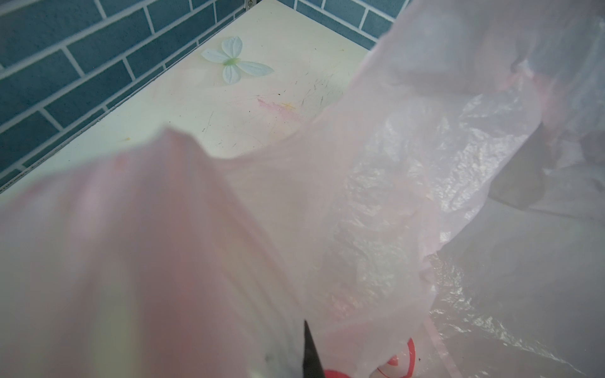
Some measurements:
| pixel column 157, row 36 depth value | 13.7 inches |
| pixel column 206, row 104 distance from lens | 12.3 inches |
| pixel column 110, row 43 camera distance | 11.6 inches |
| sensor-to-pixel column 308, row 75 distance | 15.0 inches |
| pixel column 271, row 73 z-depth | 14.3 inches |
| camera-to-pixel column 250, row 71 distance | 14.0 inches |
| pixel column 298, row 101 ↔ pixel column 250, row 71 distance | 3.8 inches |
